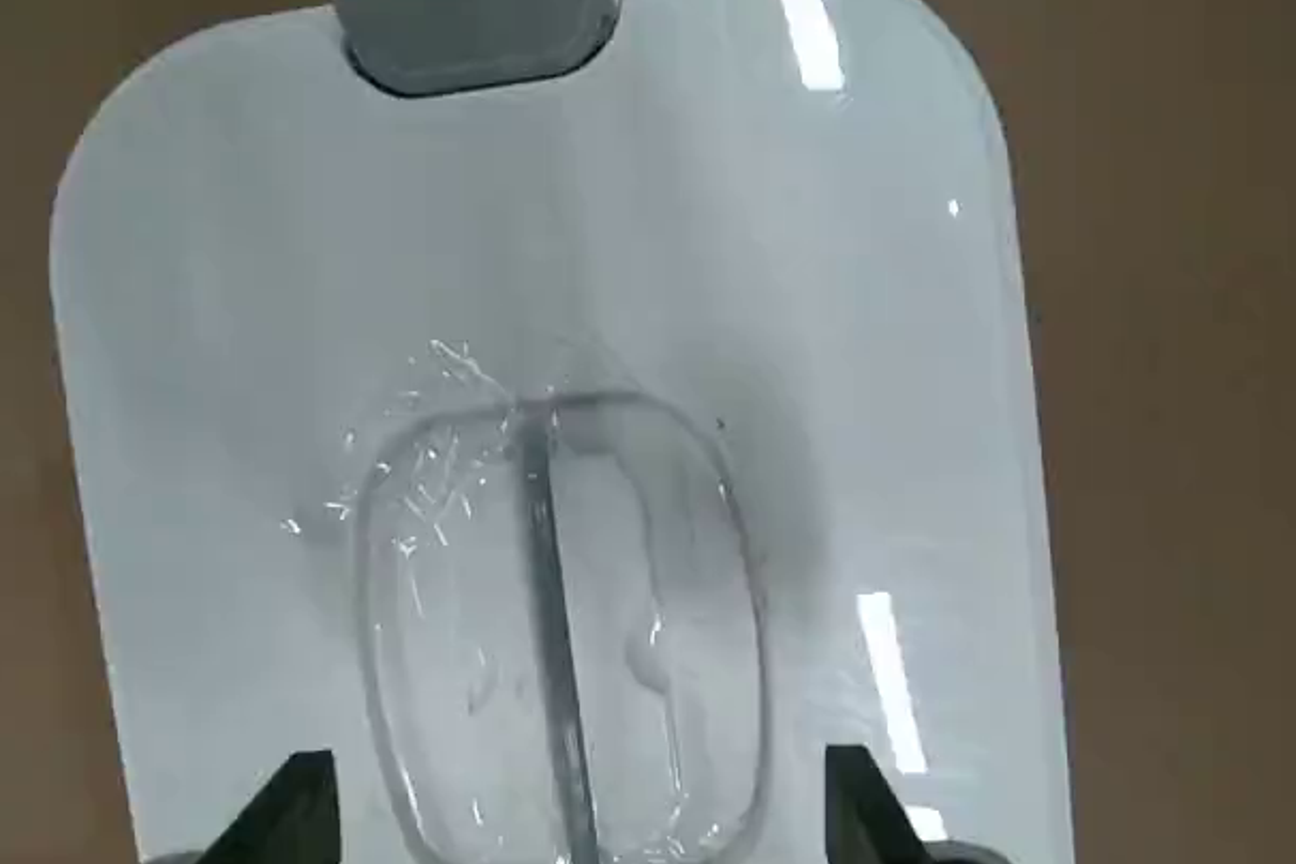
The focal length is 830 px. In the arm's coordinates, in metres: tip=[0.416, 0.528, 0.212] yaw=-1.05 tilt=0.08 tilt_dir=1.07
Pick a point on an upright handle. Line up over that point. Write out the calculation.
Upright handle: at (557, 674)
Where the gripper would land: (606, 686)
Error right in the picture ≈ -0.012 m
Error up in the picture ≈ 0.003 m
Picture right, in the arm's axes = (cos(yaw), sin(yaw)) = (cos(-1.05), sin(-1.05)) = (0.498, -0.867)
Picture up, in the arm's axes = (-sin(yaw), cos(yaw)) = (0.867, 0.498)
Move = error right × picture right + error up × picture up = -0.012 × (0.498, -0.867) + 0.003 × (0.867, 0.498) = (-0.003, 0.012) m
Target = tip + move = (0.416, 0.528) + (-0.003, 0.012) = (0.413, 0.540) m
Length of the move = √((-0.003)² + 0.012²) = 0.012 m
Lined up already (within 0.02 m)? 0.012 < 0.02, so yes
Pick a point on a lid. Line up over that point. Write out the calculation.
Lid: at (225, 482)
Where the gripper would land: (606, 686)
Error right in the picture ≈ -0.090 m
Error up in the picture ≈ 0.050 m
Picture right, in the arm's axes = (cos(yaw), sin(yaw)) = (cos(-1.05), sin(-1.05)) = (0.498, -0.867)
Picture up, in the arm's axes = (-sin(yaw), cos(yaw)) = (0.867, 0.498)
Move = error right × picture right + error up × picture up = -0.090 × (0.498, -0.867) + 0.050 × (0.867, 0.498) = (-0.001, 0.103) m
Target = tip + move = (0.416, 0.528) + (-0.001, 0.103) = (0.415, 0.631) m
Length of the move = √((-0.001)² + 0.103²) = 0.103 m
Lined up already (within 0.02 m)? 0.103 ≥ 0.02, so no
